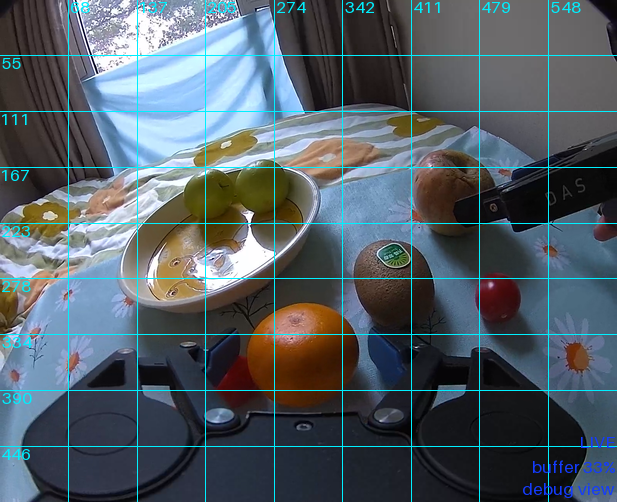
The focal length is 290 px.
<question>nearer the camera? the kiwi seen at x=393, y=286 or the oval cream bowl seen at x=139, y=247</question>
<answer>the kiwi</answer>
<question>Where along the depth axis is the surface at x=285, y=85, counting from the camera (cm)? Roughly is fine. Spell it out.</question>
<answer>one hundred twenty-nine centimetres</answer>
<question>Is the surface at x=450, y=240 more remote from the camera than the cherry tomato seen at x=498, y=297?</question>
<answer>yes</answer>
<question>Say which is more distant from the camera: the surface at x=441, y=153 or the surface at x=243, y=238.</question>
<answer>the surface at x=243, y=238</answer>
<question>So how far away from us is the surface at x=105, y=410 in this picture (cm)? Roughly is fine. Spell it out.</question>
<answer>five centimetres</answer>
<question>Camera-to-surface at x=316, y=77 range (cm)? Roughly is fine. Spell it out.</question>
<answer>one hundred twenty centimetres</answer>
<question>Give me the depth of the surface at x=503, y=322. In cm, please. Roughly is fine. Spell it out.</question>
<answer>fifteen centimetres</answer>
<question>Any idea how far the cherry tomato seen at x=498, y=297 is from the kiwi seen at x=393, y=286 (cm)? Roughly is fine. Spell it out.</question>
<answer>seven centimetres</answer>
